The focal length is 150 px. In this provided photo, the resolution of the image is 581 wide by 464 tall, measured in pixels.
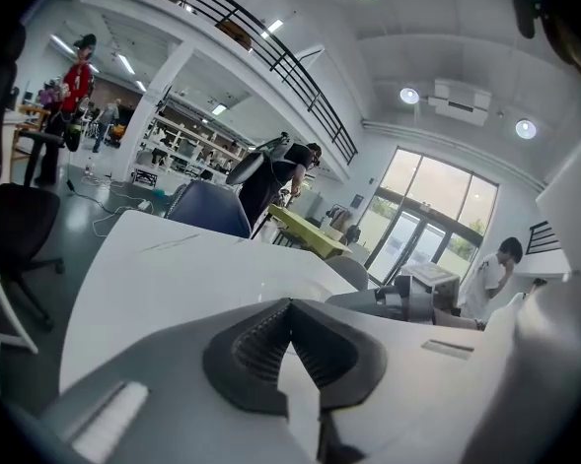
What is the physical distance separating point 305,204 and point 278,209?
3.369 metres

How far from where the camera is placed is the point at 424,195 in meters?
3.314

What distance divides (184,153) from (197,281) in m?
2.725

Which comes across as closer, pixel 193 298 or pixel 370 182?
pixel 193 298

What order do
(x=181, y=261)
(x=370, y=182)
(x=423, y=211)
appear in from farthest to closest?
(x=370, y=182) > (x=423, y=211) > (x=181, y=261)

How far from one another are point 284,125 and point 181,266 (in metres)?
3.593

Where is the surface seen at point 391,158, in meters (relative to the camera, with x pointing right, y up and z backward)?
(3.171, 2.322, -3.882)

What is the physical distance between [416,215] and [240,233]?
4.633m

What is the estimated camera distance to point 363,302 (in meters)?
0.177

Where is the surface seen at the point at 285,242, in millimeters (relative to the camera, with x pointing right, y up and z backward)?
(-85, -187, -2561)

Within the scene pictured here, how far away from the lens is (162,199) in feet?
5.749

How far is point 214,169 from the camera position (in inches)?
97.41

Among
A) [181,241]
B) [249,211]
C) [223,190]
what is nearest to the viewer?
[181,241]

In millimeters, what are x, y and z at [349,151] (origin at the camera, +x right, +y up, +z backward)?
(1940, 2652, -4341)

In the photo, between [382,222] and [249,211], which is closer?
[249,211]

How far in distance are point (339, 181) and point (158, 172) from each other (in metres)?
4.858

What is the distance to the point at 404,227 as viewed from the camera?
11.769 ft

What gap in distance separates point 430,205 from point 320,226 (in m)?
3.634

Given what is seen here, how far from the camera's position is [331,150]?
3559 mm

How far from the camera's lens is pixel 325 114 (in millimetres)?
3108

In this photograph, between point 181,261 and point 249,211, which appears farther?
point 249,211

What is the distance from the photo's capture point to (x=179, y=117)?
12.653 feet

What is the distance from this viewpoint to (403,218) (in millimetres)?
3626
